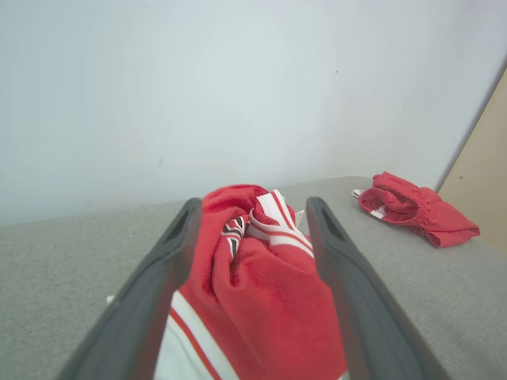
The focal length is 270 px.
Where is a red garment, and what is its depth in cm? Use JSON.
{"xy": [415, 214], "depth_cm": 39.8}
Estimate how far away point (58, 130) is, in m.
0.389
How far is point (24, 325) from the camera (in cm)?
18.4
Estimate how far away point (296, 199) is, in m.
0.472
